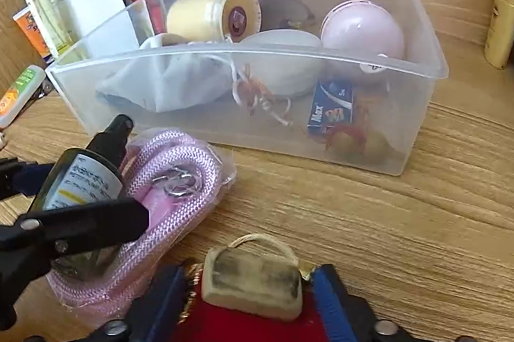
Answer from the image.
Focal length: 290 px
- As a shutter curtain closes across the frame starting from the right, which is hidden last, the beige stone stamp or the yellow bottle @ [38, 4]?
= the yellow bottle
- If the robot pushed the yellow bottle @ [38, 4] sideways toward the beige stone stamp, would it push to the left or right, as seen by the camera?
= right
